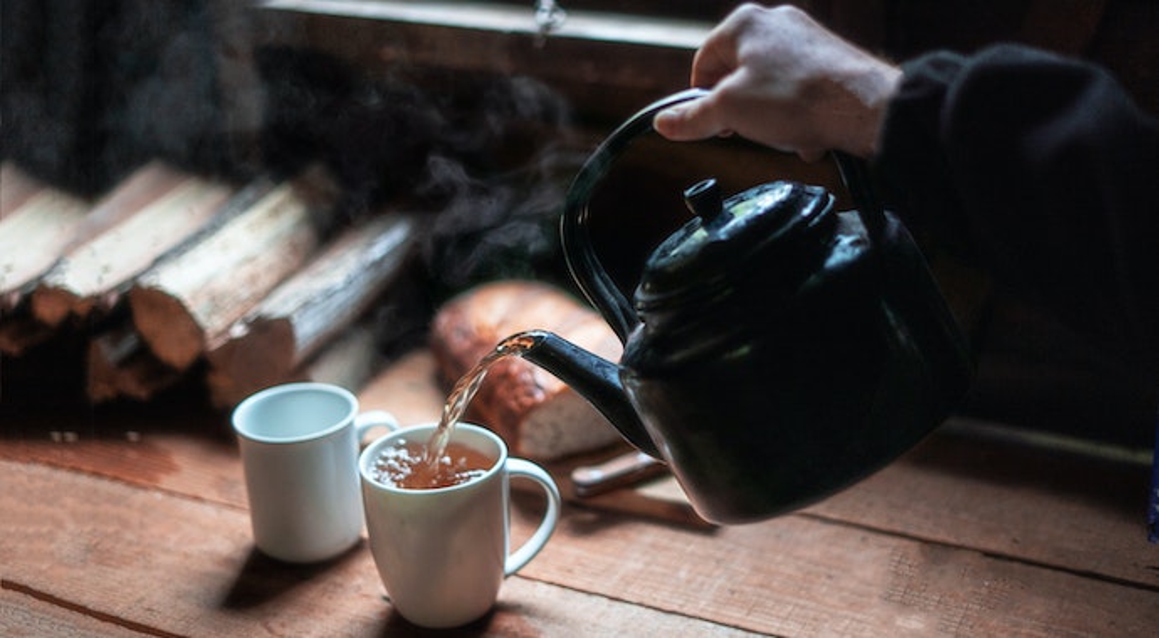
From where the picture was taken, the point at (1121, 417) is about 1328 mm away.
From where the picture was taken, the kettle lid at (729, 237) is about 882 mm away.
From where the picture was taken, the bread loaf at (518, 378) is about 1295 mm away.
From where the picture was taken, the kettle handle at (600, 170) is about 918 mm away.
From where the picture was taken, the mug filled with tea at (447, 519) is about 1068 mm away.
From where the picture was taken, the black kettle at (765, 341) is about 865 mm away.
